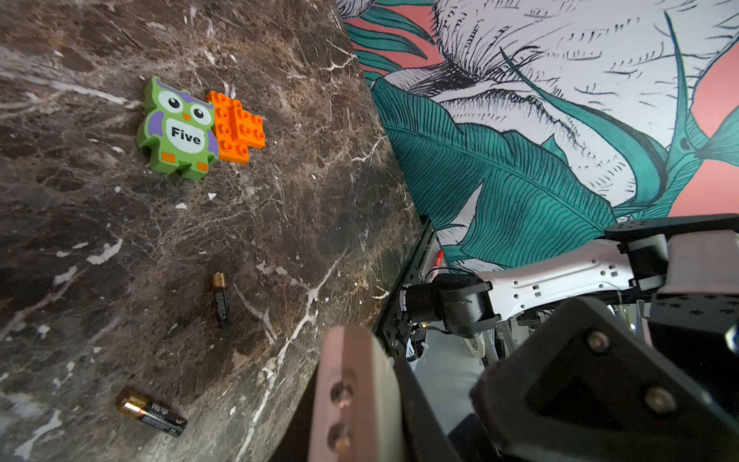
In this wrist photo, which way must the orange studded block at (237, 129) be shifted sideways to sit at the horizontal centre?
Right

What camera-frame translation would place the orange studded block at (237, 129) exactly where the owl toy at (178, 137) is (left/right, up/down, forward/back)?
Left: 25 mm, down: 22 mm and back: 47 mm

